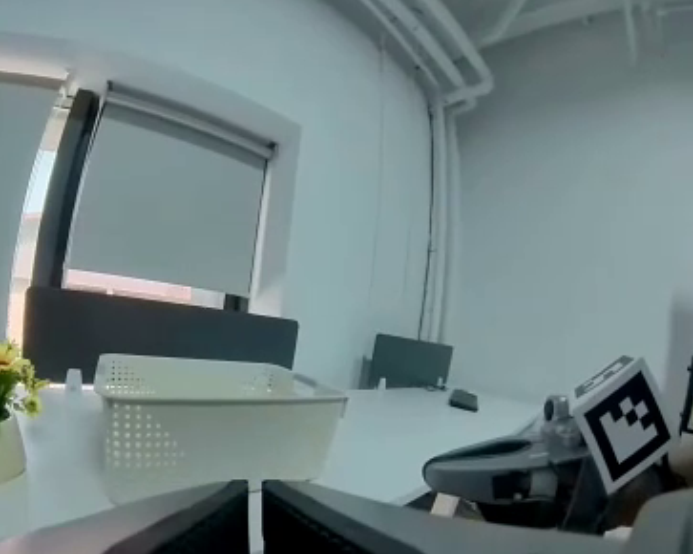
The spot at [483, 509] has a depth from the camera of 190 millimeters.
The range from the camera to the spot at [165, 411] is 225 millimeters.
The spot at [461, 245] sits 2036 millimeters from the camera.
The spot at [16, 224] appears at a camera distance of 478 millimeters.
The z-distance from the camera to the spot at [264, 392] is 553 millimeters.
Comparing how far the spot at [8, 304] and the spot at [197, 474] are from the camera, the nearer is the spot at [197, 474].
